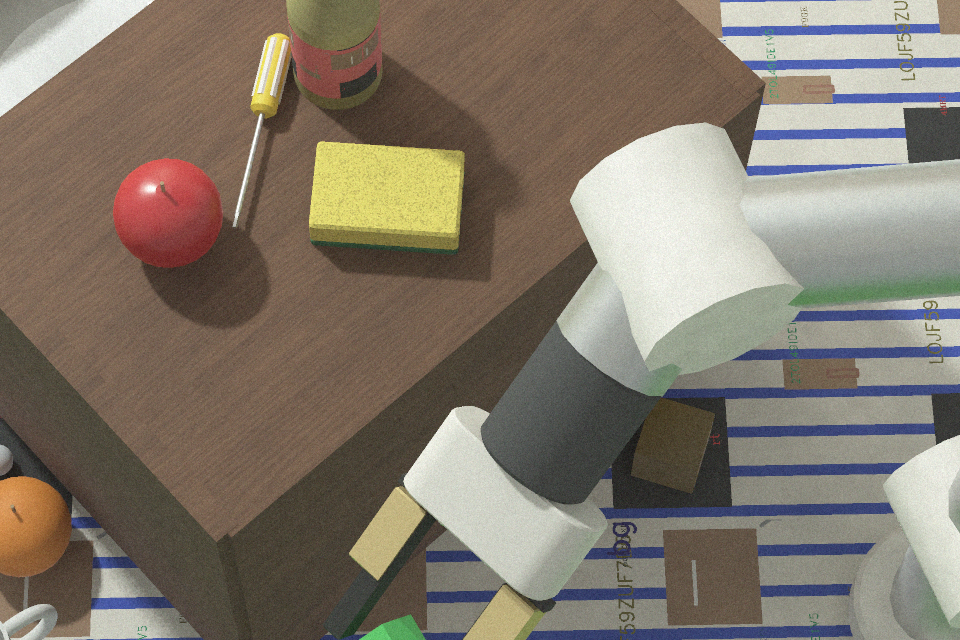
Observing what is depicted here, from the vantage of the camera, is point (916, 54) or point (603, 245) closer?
point (603, 245)

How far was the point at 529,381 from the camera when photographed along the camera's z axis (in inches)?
56.10

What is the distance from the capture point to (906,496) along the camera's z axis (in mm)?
1730

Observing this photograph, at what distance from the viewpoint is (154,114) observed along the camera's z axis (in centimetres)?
171.0

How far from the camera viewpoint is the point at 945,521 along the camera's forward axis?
1709 mm

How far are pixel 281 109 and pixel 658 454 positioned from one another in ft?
1.292

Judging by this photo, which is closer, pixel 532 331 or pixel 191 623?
pixel 532 331

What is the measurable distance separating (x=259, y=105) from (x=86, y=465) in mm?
281

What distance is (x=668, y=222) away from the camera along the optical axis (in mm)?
1372

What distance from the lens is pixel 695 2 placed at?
83.24 inches

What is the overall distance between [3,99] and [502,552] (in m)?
0.755

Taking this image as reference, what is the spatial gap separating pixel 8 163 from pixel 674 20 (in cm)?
43.3

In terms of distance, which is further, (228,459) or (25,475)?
(25,475)

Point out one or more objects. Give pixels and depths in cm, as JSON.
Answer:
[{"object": "block", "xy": [672, 445], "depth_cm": 191.5}, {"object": "screwdriver", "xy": [266, 97], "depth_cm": 169.6}]

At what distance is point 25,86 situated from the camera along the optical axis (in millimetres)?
2042

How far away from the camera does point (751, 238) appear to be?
1374 mm

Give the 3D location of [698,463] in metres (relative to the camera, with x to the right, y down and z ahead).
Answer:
(0.154, 0.101, 1.910)

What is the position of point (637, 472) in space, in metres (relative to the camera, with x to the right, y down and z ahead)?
(0.113, 0.109, 1.946)
